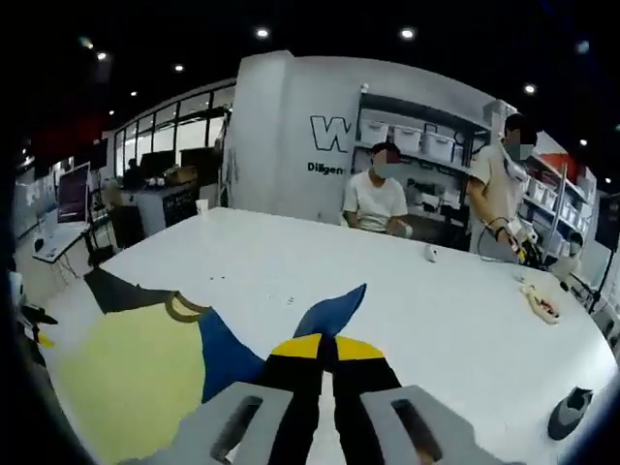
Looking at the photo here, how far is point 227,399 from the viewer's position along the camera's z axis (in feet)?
0.16

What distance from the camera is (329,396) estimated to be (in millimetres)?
143

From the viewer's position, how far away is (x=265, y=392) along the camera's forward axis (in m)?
0.06
